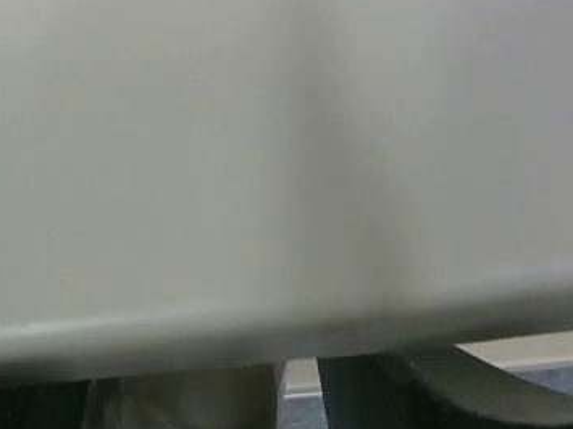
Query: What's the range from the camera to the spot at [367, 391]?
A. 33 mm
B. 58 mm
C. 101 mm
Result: C
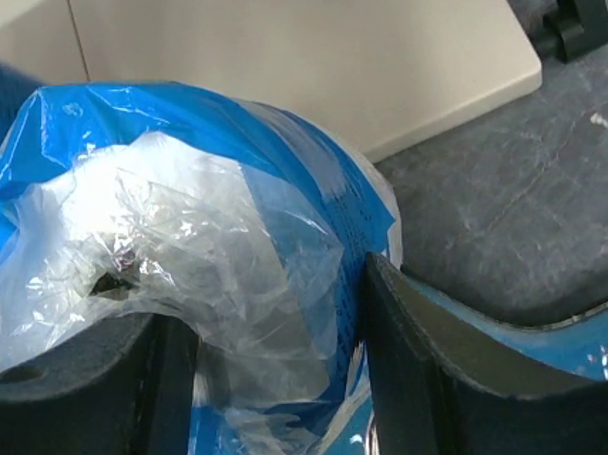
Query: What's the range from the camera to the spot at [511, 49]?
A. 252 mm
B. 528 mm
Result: A
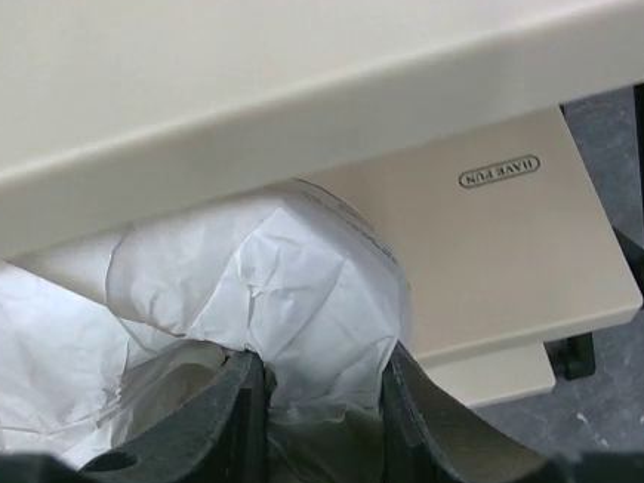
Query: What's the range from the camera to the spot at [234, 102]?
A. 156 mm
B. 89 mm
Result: B
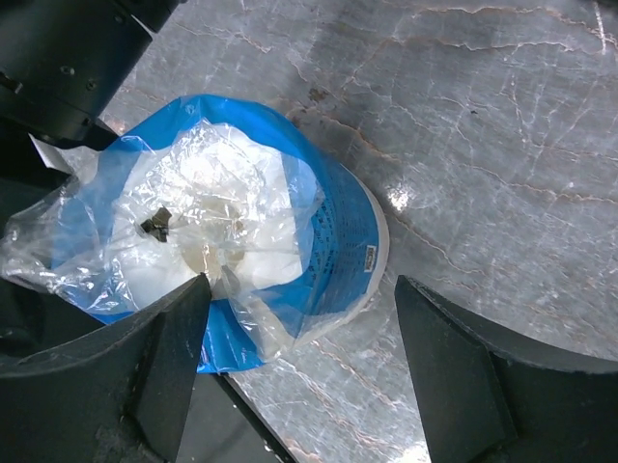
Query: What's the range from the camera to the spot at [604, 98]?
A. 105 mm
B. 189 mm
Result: B
